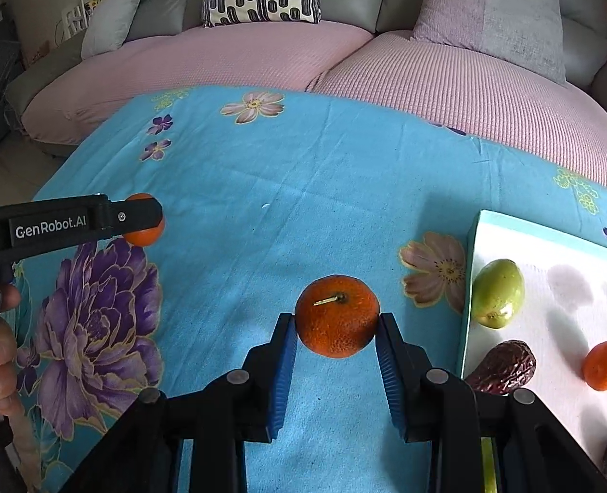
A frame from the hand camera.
Q: Tell me the distance between the camera and the surface at (209, 137).
(a) 51cm
(b) 33cm
A: b
Q: the depth at the green fruit at (497, 292)?
(a) 55cm
(b) 8cm
(c) 29cm
(d) 16cm
A: d
Q: Compute the depth of the surface at (206, 305) in camera coordinates.
(a) 197cm
(b) 21cm
(c) 93cm
(d) 44cm
A: b
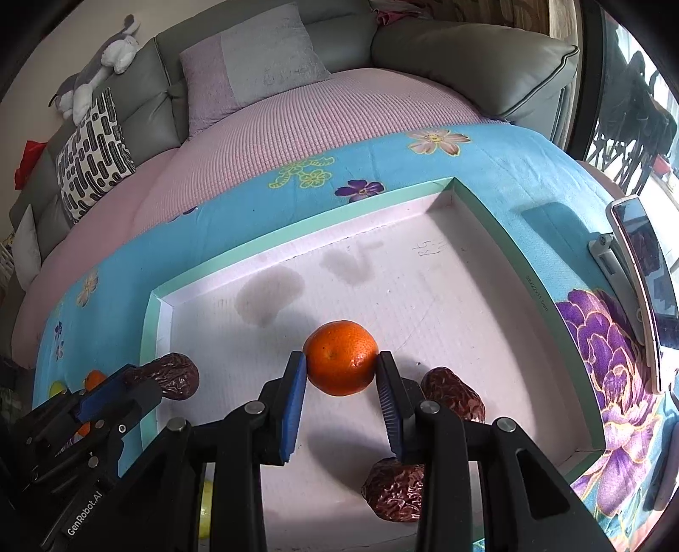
Q: Tell me the distance between the camera and the wrinkled dark red date at (174, 376).
(a) 8cm
(b) 14cm
A: b
Q: the depth at the orange mandarin at (341, 357)?
(a) 3cm
(b) 6cm
(c) 12cm
(d) 22cm
A: c
Q: Compute the depth of the surface at (318, 456) in camera coordinates.
(a) 13cm
(b) 44cm
(c) 7cm
(d) 24cm
A: a
